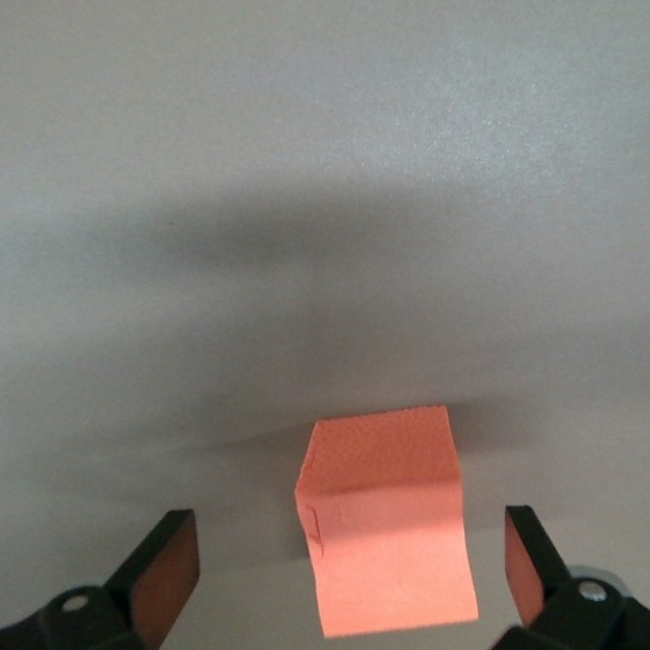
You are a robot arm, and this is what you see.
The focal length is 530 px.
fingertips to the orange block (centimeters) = 1.5
